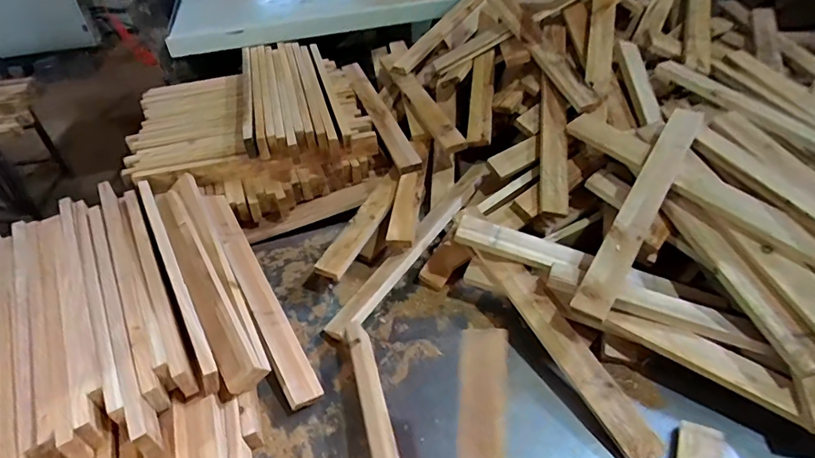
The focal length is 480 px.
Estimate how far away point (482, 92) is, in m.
1.08
